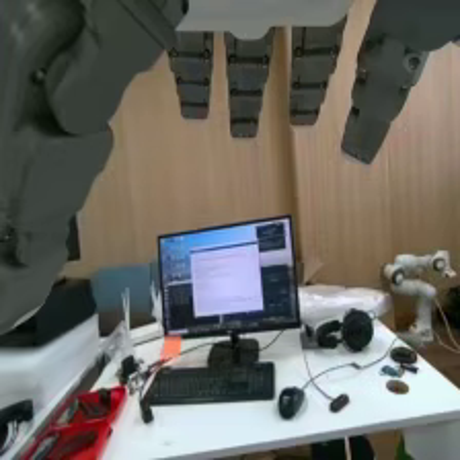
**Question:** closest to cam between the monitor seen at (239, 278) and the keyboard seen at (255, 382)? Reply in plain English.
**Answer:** Looking at the monitor seen at (239, 278) and the keyboard seen at (255, 382), the camera sits closer to the keyboard.

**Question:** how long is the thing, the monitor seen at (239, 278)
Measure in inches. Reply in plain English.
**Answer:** The maximum extent of the monitor seen at (239, 278) is roughly 20.8 inches.

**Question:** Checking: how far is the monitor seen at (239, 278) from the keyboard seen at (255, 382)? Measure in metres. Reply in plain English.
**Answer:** The monitor seen at (239, 278) and the keyboard seen at (255, 382) are 0.294 metres apart.

